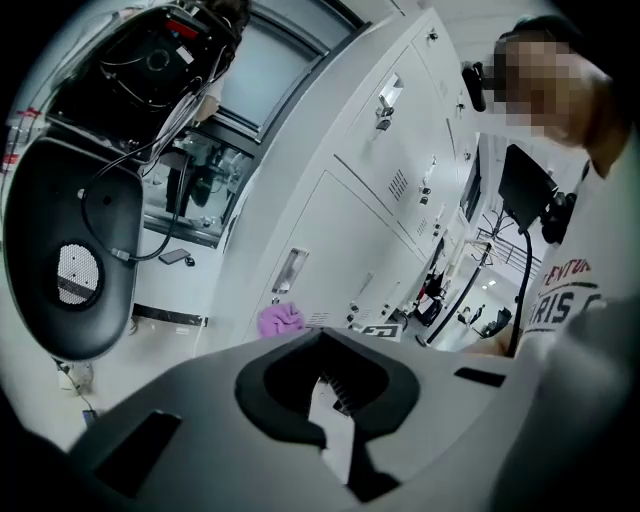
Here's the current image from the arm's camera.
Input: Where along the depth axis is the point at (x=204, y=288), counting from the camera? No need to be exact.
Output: 69 centimetres
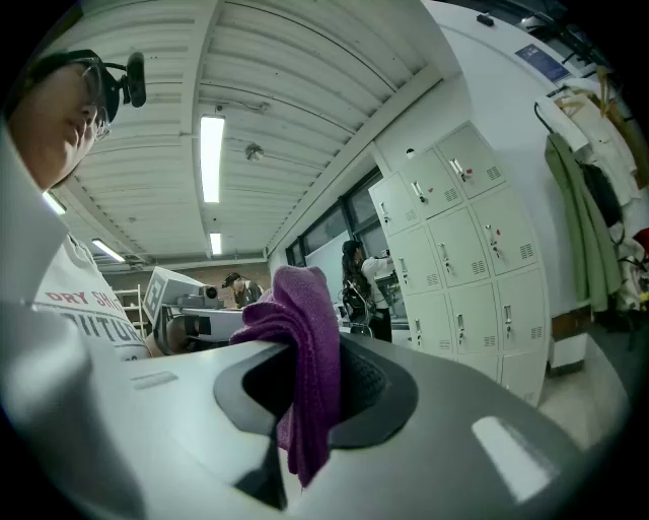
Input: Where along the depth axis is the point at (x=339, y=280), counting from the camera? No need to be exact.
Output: 296 centimetres
